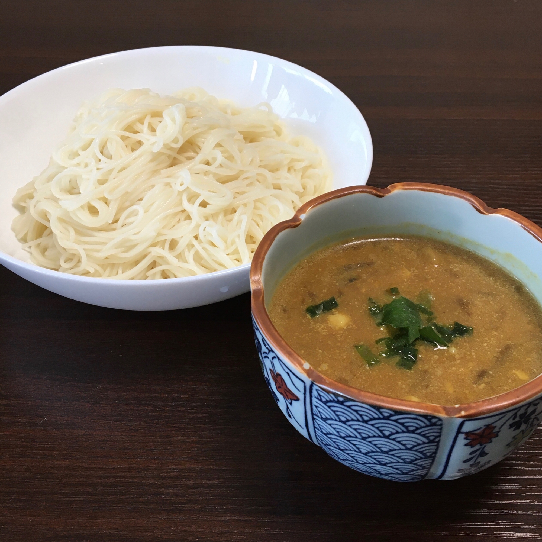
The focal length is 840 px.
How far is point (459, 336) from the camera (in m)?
0.343
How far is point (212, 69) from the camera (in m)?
0.539
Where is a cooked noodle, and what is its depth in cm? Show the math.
Position in the image: (165, 186)
Edges: (14, 220), (322, 155)
Size in the image = √((322 - 14)² + (220 - 155)²) = 315 px
Physical size ≈ 17.0 cm
Distance = focal length · physical size / size in the image = 840 · 17.0 / 315 = 45.3 cm
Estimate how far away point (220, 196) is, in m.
0.446
